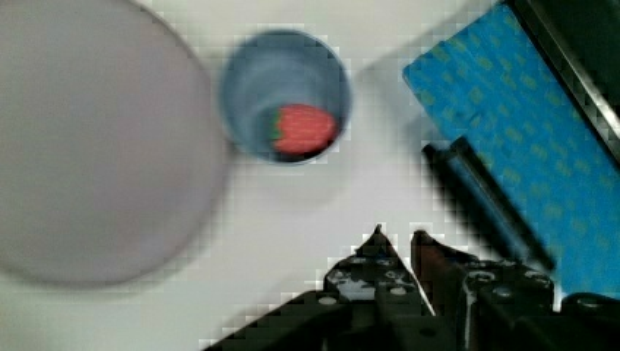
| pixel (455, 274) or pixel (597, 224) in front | Pixel (455, 274) |
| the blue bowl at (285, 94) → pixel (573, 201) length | 0.256 m |
